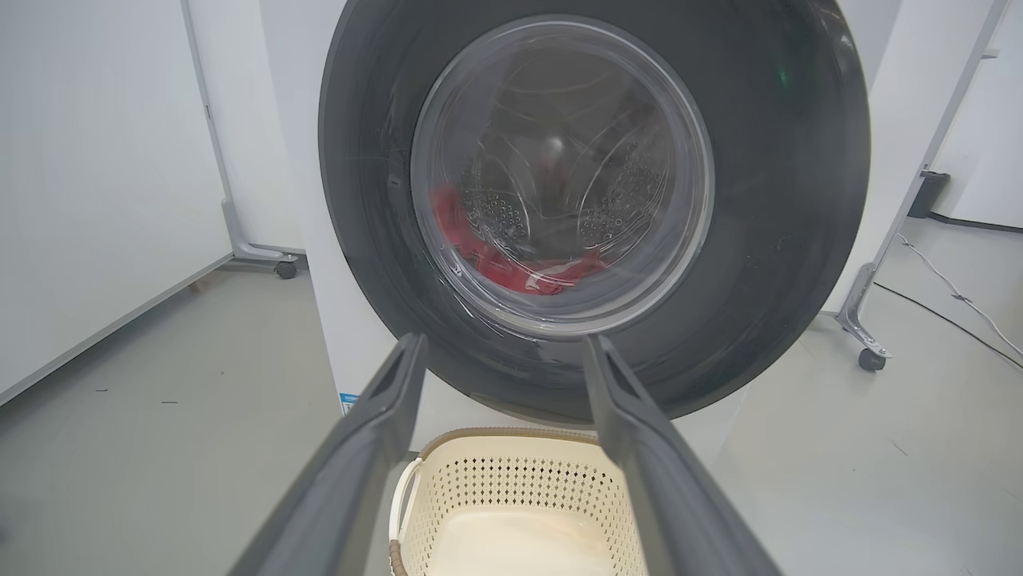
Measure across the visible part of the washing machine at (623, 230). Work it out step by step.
Real span ≈ 50.9 cm
Endpoints: (304, 230), (856, 230)
Span in pixels = 856 − 304 = 552 px
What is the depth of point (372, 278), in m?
0.432
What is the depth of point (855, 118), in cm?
23.1
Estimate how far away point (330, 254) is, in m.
0.465
